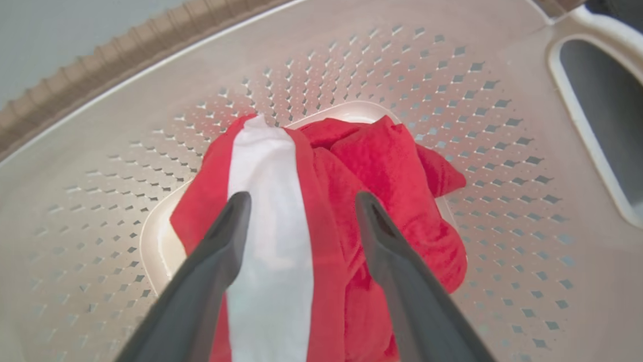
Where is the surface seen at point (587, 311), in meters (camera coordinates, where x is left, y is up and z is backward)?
(-0.146, -0.072, -0.150)

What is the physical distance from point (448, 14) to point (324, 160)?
10.1cm

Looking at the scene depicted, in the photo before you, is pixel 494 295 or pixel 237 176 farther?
pixel 494 295

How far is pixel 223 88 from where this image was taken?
149 millimetres

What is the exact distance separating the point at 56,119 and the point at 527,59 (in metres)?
0.214

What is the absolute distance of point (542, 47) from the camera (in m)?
0.134

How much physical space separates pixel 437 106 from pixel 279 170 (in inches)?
5.24

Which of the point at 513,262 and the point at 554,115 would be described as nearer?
the point at 554,115

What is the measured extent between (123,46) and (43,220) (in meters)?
0.089

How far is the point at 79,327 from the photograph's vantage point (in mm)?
140

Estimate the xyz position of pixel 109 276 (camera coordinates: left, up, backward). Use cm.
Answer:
(13.2, -5.9, -16.8)

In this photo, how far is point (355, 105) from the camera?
0.232 metres

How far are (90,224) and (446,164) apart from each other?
0.244 metres

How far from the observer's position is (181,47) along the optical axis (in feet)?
0.363

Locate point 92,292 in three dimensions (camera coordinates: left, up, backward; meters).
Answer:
(0.132, -0.065, -0.154)

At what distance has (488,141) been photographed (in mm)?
194

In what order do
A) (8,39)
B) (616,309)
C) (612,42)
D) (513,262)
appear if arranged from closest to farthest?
(612,42) → (616,309) → (513,262) → (8,39)

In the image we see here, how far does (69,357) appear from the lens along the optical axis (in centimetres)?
12.9

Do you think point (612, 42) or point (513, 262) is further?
point (513, 262)

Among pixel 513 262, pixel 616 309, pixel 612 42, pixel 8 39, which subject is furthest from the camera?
pixel 8 39

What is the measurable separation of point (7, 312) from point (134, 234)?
0.276ft

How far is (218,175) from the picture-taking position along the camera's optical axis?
0.472 ft

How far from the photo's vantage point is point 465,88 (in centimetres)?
18.1
